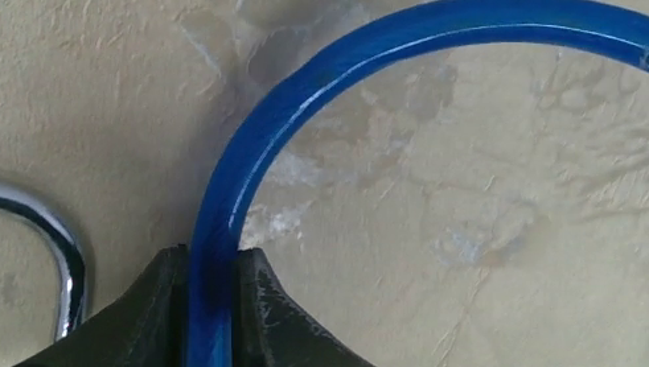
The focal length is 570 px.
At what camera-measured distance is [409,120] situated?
175 millimetres

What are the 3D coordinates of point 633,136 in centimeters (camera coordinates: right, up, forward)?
(11.4, 1.8, 22.8)

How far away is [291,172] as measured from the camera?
0.160 metres

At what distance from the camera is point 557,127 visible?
8.16 inches

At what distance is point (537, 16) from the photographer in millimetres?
135

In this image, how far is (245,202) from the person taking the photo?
133mm

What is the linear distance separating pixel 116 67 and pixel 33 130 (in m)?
0.024

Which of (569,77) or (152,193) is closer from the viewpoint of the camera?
(152,193)

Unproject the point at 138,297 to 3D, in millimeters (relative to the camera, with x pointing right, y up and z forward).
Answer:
(-35, -21, 102)

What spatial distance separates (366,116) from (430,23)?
0.041 metres

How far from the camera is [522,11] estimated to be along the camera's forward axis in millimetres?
135

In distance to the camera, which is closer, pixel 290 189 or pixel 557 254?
pixel 290 189

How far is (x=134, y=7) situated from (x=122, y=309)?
0.234 ft

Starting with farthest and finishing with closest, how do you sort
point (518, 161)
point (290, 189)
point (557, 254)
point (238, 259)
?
point (557, 254) → point (518, 161) → point (290, 189) → point (238, 259)

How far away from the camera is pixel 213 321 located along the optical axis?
0.429ft

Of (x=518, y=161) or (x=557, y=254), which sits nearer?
(x=518, y=161)

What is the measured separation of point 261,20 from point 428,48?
0.042 metres

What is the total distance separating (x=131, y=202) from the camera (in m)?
0.139

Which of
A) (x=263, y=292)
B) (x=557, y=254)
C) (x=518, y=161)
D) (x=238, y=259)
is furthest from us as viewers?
(x=557, y=254)

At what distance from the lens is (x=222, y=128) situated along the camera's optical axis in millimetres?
146

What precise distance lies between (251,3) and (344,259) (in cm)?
8.1

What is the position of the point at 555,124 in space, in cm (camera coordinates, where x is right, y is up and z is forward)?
(7.8, 2.0, 20.6)
